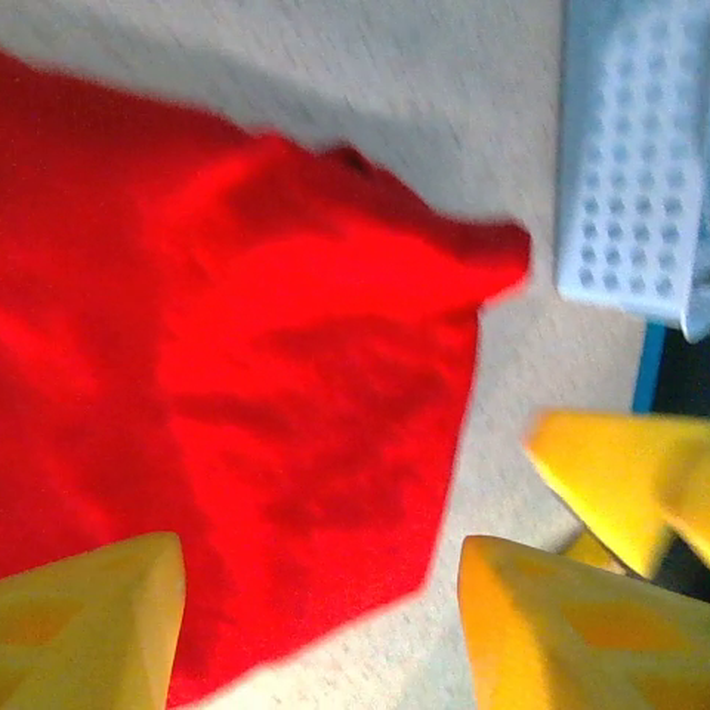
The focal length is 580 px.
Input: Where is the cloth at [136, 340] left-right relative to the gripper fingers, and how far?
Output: 5.6 cm to the left
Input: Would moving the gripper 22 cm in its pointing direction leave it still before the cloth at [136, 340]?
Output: No
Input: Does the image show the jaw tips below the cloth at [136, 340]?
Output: Yes
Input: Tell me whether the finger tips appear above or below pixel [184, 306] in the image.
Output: Below
